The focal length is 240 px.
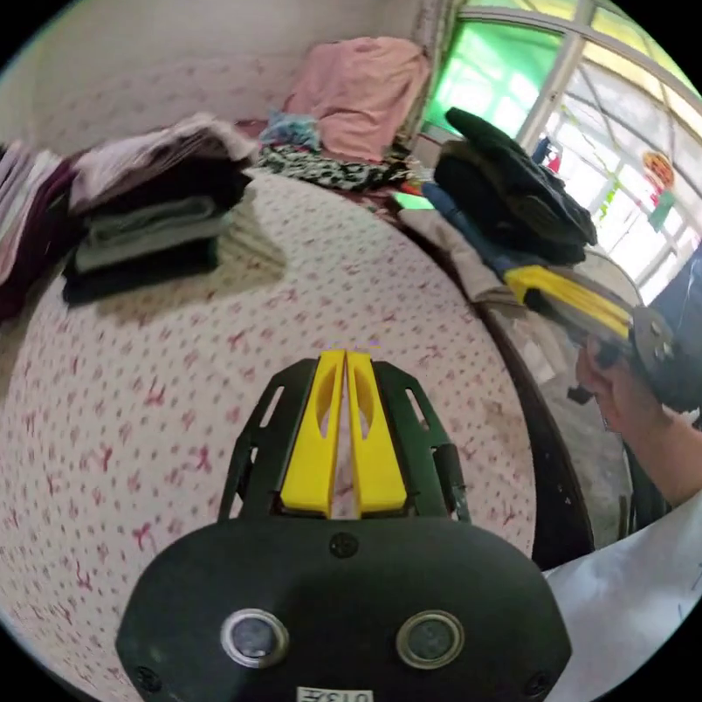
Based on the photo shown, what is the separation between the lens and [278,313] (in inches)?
12.72

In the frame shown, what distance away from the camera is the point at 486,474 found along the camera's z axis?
26.9cm

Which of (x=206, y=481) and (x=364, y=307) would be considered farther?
(x=364, y=307)

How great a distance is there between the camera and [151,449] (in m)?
0.185

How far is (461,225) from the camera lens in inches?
16.49

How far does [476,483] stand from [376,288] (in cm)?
32.8

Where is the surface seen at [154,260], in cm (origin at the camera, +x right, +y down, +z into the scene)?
(-29.5, -13.8, 28.5)

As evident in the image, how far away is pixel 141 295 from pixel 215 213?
0.540 feet

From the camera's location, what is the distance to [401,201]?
601mm

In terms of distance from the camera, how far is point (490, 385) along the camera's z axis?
0.354 meters

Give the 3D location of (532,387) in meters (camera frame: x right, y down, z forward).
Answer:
(0.322, 0.063, 0.363)

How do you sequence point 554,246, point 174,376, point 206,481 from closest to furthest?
point 206,481 → point 174,376 → point 554,246

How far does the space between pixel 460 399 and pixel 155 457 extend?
1.239 ft

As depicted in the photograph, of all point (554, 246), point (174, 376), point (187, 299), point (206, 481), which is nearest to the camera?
point (206, 481)

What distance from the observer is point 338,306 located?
0.358 m

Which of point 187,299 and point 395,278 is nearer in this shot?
point 187,299

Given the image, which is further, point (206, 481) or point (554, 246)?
point (554, 246)

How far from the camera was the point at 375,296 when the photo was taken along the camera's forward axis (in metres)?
0.393

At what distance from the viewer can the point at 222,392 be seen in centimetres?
24.4

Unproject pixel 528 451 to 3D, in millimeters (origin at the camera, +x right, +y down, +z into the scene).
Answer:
(279, 156, 305)

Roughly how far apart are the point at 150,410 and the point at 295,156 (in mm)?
1095

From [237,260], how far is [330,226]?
224mm

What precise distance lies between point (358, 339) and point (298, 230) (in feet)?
0.896
